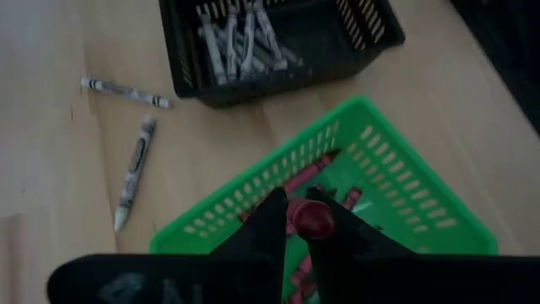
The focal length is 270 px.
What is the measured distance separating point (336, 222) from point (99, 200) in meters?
0.20

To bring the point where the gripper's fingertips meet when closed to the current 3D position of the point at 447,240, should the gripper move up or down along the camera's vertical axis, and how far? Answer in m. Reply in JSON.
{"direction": "down", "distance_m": 0.034}

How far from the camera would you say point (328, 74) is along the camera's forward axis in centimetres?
20.6

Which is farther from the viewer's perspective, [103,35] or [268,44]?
[103,35]

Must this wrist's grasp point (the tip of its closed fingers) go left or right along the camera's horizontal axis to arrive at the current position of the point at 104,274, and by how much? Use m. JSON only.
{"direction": "left", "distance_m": 0.031}

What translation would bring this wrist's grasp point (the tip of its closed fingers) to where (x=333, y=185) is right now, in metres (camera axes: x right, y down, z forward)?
(0.036, 0.004, 0.097)

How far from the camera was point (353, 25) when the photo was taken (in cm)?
22.6

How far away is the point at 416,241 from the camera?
191mm

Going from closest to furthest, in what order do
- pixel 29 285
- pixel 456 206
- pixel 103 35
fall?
pixel 456 206 → pixel 29 285 → pixel 103 35

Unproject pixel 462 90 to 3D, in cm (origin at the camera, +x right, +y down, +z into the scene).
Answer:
(16.0, -5.3, 22.7)

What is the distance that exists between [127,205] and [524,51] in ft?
1.13

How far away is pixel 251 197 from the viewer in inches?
7.12

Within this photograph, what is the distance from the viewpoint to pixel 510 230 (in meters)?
0.20

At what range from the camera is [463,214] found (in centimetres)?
14.6

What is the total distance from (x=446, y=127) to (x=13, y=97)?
0.37 m

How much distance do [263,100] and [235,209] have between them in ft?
0.32

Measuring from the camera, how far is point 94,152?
222 millimetres

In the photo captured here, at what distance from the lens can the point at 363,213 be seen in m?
0.20

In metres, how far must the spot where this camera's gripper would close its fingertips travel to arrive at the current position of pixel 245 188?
0.06

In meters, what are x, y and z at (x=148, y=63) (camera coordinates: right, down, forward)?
(-0.110, -0.081, 0.244)

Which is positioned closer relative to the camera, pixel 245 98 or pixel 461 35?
pixel 245 98

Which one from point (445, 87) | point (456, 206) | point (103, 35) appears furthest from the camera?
point (103, 35)

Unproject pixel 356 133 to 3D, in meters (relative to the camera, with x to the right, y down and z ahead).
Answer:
(0.058, -0.014, 0.187)

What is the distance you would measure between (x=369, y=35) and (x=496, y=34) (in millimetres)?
120

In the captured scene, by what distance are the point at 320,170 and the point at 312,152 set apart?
23mm

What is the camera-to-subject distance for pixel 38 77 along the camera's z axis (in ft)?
0.80
